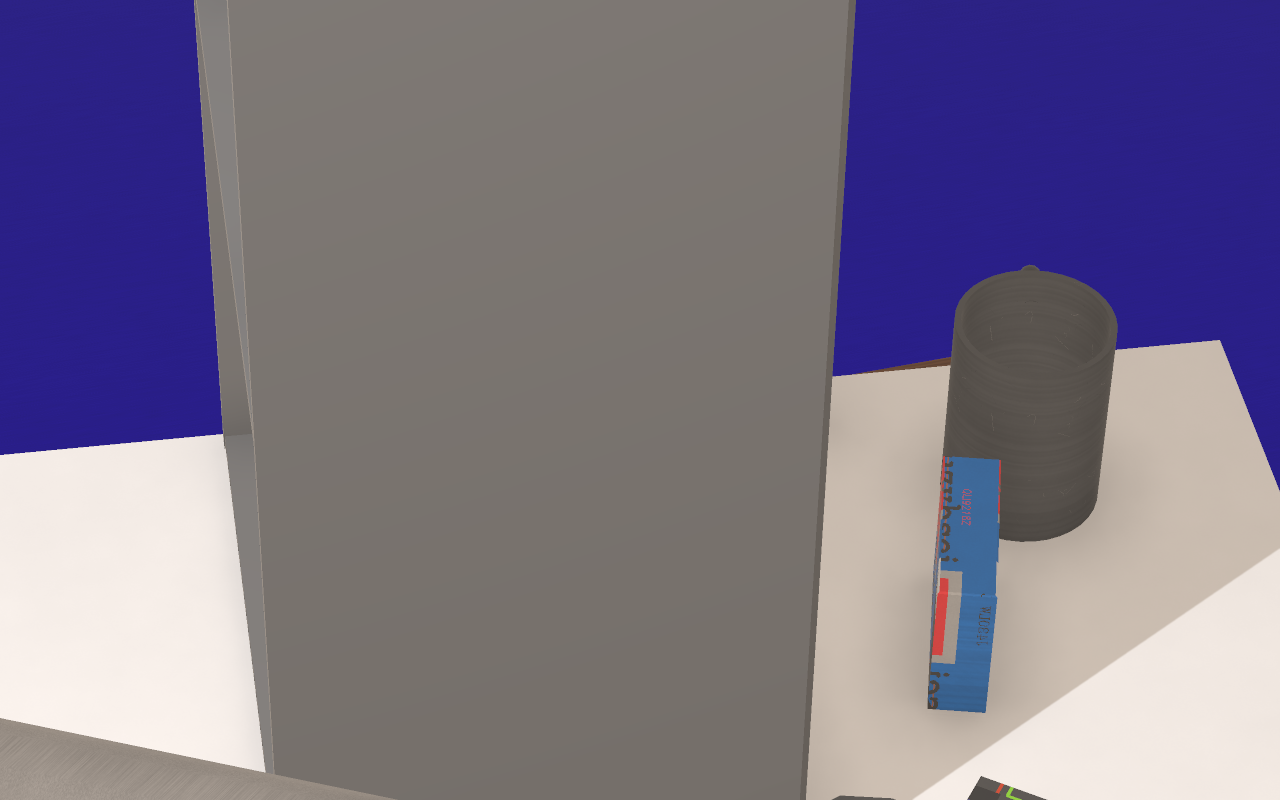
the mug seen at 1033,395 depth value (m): 1.90
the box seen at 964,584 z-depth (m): 1.83
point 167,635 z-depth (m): 1.90
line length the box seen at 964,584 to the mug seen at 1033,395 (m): 0.11
